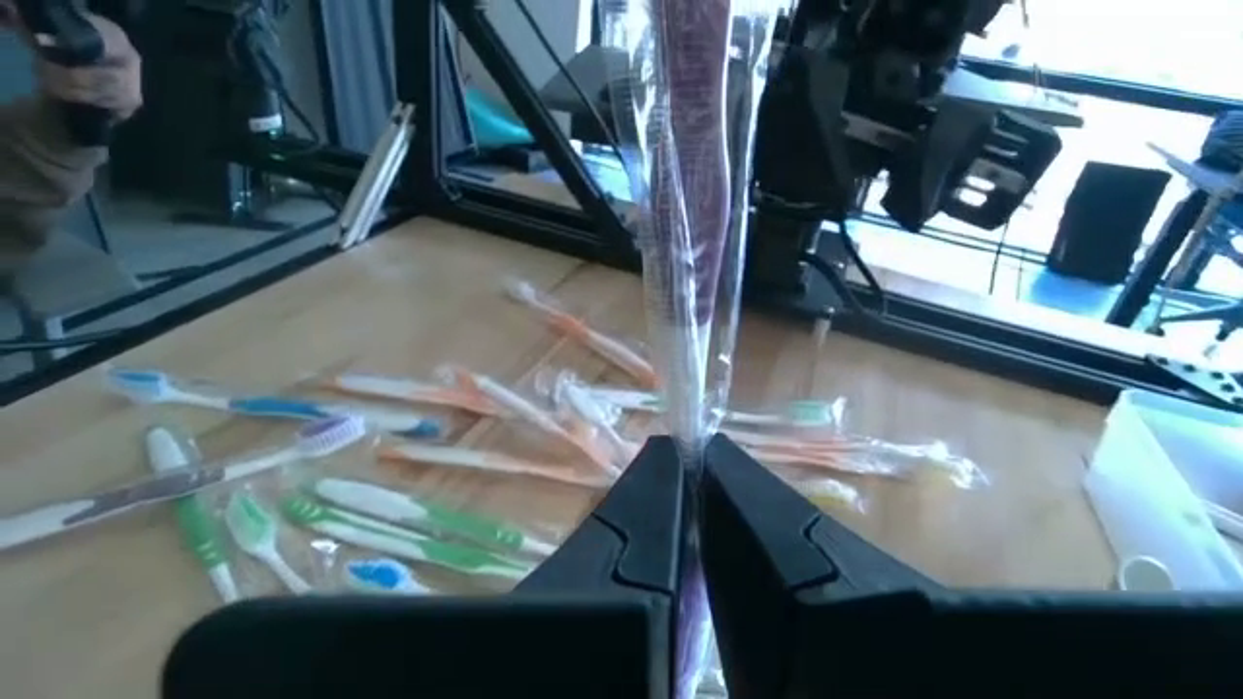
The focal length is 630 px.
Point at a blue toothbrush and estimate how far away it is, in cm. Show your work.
Pixel: (148, 387)
Endpoints: (106, 380), (443, 426)
Size in the image = √((443 − 106)² + (426 − 380)²) = 340 px
True size ≈ 19.9 cm
Depth = focal length × true size ÷ size in the image = 630 × 19.9 ÷ 340 = 36.9 cm
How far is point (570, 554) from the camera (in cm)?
6.5
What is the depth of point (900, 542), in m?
0.34
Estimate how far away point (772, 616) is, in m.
0.06
